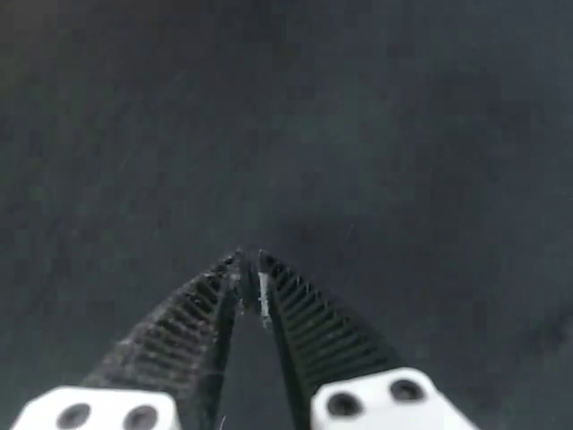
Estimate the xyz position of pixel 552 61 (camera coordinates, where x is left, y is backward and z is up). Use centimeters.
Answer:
(-12.6, -18.9, 6.9)

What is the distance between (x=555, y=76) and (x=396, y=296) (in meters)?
0.128

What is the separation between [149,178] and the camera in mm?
146

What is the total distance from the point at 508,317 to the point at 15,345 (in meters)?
0.208

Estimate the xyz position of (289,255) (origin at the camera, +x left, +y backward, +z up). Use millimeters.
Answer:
(-3, -163, -19)

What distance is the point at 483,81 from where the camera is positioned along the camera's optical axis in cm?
18.0

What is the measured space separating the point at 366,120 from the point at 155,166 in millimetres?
85

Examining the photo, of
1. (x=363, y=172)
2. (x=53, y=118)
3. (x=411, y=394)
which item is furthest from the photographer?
(x=363, y=172)

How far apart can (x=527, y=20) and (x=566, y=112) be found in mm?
47

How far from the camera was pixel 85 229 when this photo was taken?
14.2 cm

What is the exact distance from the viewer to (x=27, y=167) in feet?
0.445

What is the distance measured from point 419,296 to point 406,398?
0.109 m

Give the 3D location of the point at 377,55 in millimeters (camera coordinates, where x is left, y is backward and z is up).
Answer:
(-39, -165, 63)

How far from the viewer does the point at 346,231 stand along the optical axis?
169 millimetres

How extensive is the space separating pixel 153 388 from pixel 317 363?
34mm

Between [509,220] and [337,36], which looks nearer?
[337,36]

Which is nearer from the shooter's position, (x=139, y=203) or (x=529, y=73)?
(x=139, y=203)

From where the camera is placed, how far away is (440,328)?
186 millimetres

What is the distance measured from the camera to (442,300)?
0.607ft

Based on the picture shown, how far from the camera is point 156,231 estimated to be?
0.487ft

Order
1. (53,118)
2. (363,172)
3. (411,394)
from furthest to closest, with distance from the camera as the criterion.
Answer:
1. (363,172)
2. (53,118)
3. (411,394)

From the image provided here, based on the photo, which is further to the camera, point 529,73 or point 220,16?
point 529,73

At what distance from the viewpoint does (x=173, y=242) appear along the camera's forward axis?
15.0cm
